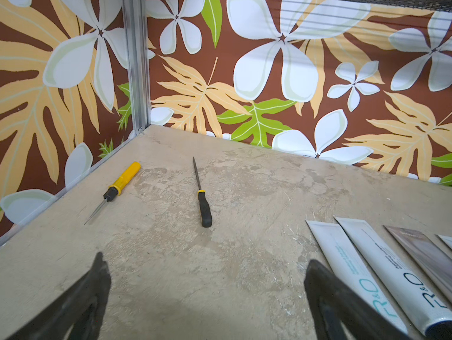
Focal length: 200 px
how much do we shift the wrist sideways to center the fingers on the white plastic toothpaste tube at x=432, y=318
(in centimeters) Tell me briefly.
Roughly 20.7 centimeters right.
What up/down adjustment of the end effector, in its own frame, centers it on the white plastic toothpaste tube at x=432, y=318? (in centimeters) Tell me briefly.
You'd move 11.7 centimeters down.
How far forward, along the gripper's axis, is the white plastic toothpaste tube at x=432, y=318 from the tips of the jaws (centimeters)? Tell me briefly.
3.9 centimeters or so.
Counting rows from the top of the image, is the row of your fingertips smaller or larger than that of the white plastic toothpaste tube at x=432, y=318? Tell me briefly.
The row number is smaller for the fingertips.
